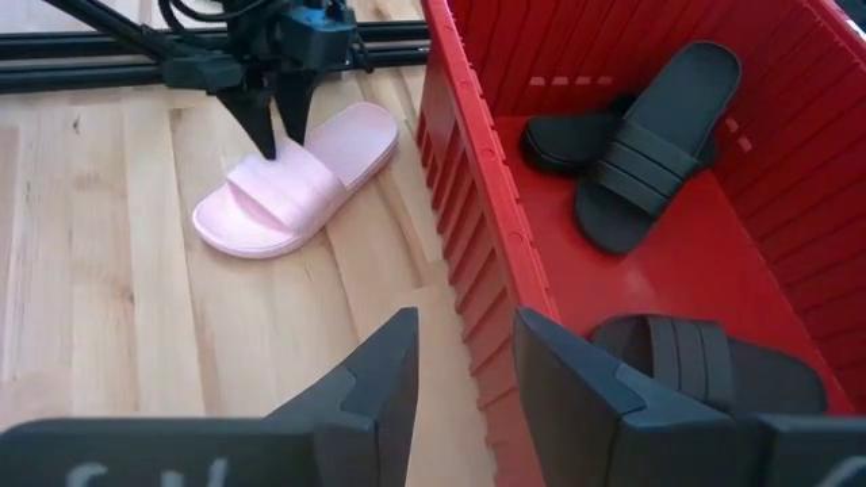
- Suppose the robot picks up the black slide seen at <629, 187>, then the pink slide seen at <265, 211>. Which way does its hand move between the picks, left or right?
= left
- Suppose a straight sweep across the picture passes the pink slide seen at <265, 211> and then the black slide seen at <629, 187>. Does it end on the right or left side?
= right
